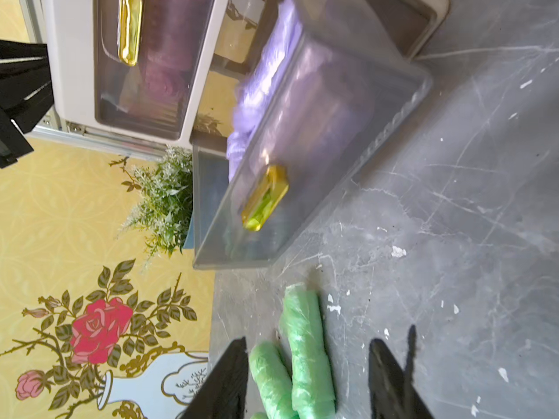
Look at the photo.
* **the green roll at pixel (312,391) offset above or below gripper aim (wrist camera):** down 0.176 m
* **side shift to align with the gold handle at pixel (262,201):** left 0.024 m
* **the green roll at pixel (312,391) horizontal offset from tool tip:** right 0.009 m
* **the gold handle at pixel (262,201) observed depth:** 0.181 m
